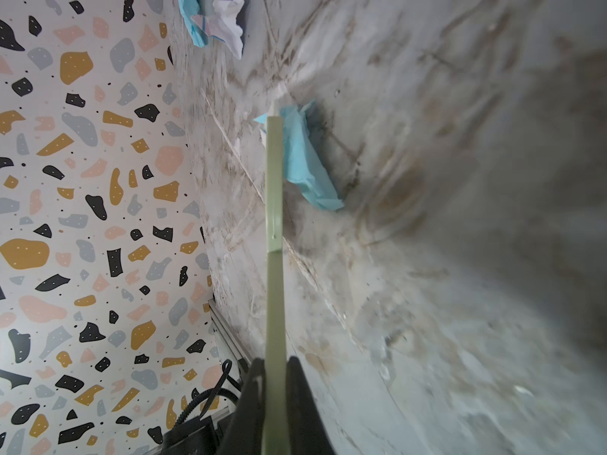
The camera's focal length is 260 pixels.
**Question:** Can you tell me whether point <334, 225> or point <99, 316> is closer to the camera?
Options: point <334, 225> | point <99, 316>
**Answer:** point <334, 225>

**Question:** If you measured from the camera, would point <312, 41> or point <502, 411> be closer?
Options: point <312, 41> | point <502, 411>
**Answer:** point <502, 411>

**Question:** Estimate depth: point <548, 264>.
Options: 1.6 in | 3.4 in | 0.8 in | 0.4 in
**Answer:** 3.4 in

